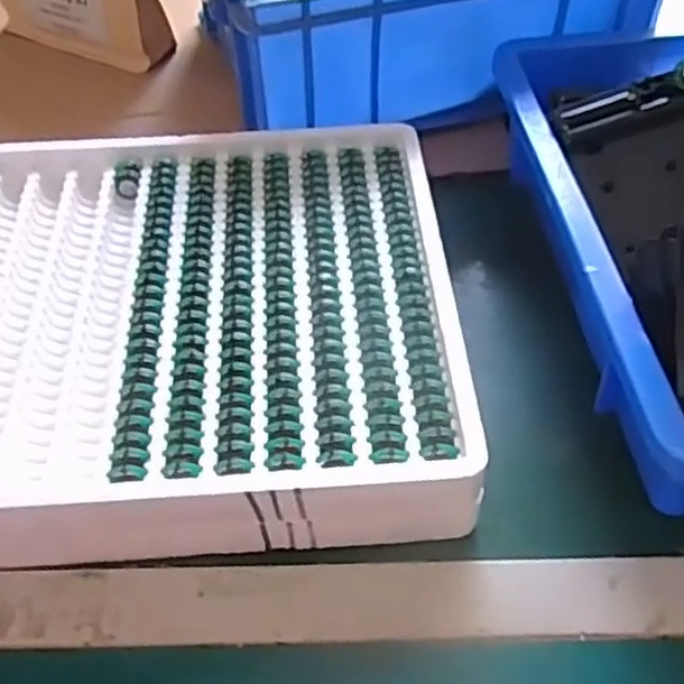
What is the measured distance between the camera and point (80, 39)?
0.716 meters

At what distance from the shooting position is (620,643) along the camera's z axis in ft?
1.201

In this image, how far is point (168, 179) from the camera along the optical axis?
0.528 m

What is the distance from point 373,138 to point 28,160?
23.5 cm

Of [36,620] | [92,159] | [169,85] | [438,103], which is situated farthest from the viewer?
[169,85]

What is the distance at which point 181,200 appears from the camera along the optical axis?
1.687 ft

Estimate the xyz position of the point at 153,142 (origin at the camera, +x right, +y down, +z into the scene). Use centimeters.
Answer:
(-13.2, -13.9, 54.6)

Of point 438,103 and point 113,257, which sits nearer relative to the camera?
point 113,257

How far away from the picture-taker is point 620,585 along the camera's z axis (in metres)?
0.382

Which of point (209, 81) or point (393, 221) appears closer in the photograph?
point (393, 221)

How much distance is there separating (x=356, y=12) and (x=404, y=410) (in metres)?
0.293

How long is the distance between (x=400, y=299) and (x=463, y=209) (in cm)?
16.4

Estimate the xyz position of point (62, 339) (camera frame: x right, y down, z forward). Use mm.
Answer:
(-158, -2, 441)

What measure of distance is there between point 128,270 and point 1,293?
75 millimetres

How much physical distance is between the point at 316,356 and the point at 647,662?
21.6cm

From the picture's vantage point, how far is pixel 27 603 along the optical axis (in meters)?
0.384

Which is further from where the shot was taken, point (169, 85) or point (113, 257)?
point (169, 85)

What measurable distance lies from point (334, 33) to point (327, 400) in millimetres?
279

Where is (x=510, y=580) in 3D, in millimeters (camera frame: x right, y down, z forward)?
(81, 116, 384)

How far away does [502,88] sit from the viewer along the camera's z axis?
572mm

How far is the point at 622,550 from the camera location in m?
0.404

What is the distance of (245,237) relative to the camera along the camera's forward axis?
0.489 metres

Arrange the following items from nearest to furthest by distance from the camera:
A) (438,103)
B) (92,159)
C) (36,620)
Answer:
(36,620)
(92,159)
(438,103)
